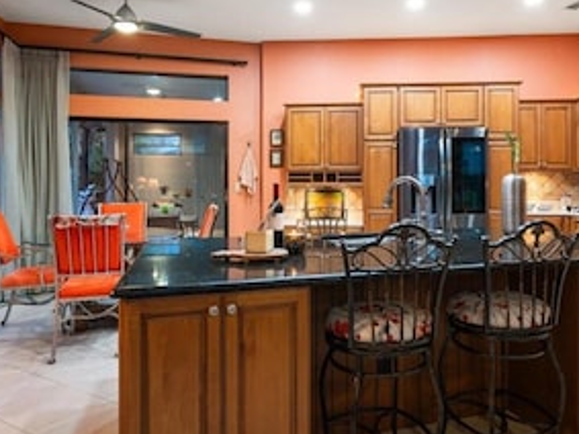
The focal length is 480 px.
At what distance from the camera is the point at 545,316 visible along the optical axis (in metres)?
1.91

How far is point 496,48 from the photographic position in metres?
5.40

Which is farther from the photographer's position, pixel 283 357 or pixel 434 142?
pixel 434 142

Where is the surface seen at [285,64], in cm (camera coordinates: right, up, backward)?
(-1, 191, -580)

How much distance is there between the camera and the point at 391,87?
518 centimetres

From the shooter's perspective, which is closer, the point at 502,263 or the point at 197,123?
the point at 502,263

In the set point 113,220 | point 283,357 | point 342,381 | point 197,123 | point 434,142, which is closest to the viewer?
point 283,357

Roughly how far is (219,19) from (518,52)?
352 centimetres

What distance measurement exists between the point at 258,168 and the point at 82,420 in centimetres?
367

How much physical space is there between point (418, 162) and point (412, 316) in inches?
134

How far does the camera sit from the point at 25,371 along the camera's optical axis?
11.2ft

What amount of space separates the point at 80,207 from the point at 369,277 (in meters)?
4.93

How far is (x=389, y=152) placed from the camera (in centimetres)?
520

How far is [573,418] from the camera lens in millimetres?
2111

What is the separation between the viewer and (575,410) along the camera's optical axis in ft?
6.87

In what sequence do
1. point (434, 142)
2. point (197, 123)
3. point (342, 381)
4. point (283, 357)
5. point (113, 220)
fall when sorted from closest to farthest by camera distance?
point (283, 357) < point (342, 381) < point (113, 220) < point (434, 142) < point (197, 123)

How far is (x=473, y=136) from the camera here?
4910mm

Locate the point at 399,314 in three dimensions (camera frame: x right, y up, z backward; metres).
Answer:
(0.43, -0.36, -1.79)

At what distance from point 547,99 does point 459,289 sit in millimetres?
3976

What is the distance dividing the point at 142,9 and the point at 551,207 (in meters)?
5.00

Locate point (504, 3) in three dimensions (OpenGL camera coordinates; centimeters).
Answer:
(216, 214, -442)

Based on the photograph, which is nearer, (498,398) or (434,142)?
(498,398)

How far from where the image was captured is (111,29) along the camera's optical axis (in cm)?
412
